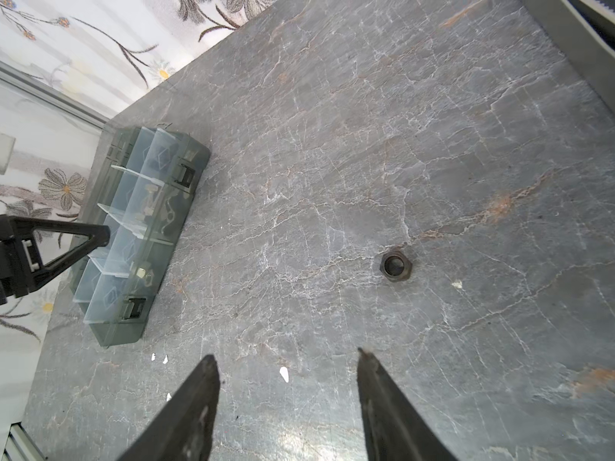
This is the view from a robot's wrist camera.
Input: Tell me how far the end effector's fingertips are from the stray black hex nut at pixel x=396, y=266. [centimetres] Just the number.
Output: 14.5
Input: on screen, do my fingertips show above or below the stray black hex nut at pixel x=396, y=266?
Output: below
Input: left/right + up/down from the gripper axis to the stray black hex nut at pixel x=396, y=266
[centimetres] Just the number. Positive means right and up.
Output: 9.0, -3.6
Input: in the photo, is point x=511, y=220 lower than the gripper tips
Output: no
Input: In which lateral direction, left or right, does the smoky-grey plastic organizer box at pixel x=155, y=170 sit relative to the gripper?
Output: left
